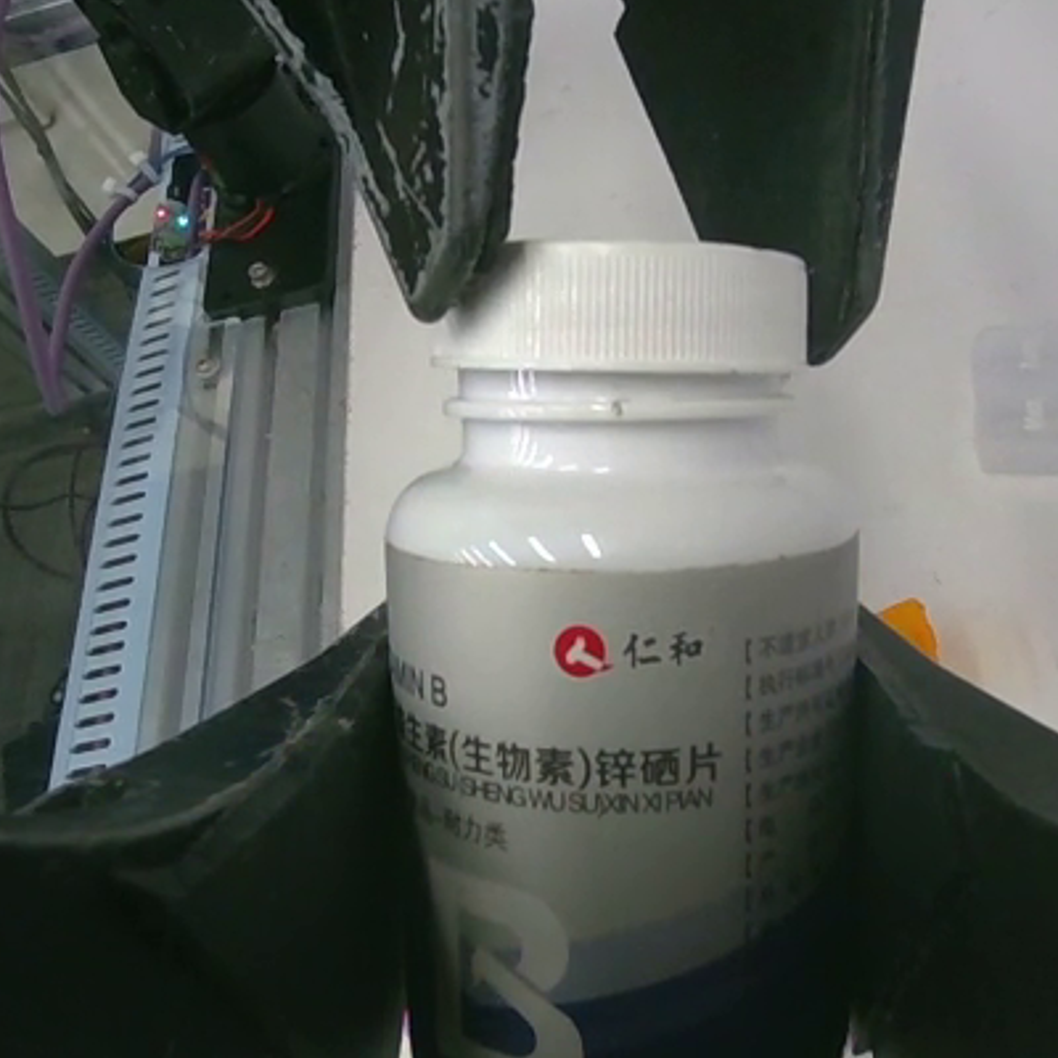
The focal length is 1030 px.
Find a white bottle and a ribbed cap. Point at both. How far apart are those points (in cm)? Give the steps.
White bottle: at (622, 715), depth ≈ 9.0 cm
Ribbed cap: at (622, 310), depth ≈ 9.2 cm
Gap across the image ≈ 3.6 cm
Depth gap = 9.2 − 9.0 = 0.2 cm
Total distance = √(gap across the image² + depth gap²) = √(3.6² + 0.2²) = 3.6 cm
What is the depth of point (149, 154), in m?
0.62
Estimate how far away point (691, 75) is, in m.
0.13
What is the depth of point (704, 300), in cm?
9.3
